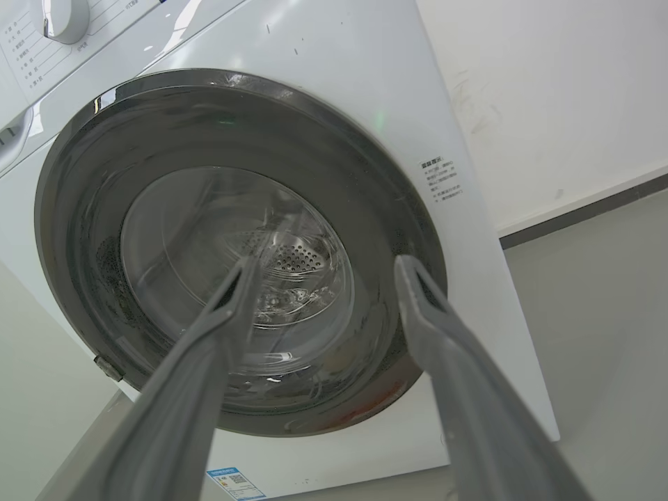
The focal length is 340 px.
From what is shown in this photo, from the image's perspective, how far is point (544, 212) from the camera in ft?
3.333

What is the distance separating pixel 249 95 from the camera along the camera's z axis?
0.304m

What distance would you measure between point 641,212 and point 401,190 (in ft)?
3.088

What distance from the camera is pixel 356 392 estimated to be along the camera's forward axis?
471 millimetres

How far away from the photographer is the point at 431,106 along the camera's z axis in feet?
1.097

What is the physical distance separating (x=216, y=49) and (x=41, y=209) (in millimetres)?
286

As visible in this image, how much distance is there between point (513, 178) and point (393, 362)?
2.524 ft

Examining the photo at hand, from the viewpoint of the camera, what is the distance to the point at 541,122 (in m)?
0.902

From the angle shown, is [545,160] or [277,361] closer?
[277,361]

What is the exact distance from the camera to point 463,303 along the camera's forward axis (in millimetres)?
431

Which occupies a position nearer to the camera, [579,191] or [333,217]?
[333,217]

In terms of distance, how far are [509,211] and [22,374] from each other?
176.9 cm

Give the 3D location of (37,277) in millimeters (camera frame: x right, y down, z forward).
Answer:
(-430, 40, 474)

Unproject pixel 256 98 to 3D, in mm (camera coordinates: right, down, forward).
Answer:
(-70, -137, 304)

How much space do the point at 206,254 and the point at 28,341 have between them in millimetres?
1256

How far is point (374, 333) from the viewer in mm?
438

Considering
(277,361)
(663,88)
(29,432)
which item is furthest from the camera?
(29,432)

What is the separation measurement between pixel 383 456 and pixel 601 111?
972 millimetres

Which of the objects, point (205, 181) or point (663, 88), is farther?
point (663, 88)

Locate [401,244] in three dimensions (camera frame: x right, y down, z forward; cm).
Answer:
(7.0, -0.7, 36.1)

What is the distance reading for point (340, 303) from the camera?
465mm

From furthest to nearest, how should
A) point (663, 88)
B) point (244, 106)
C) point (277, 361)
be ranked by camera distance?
point (663, 88) > point (277, 361) > point (244, 106)

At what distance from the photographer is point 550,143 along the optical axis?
925 millimetres
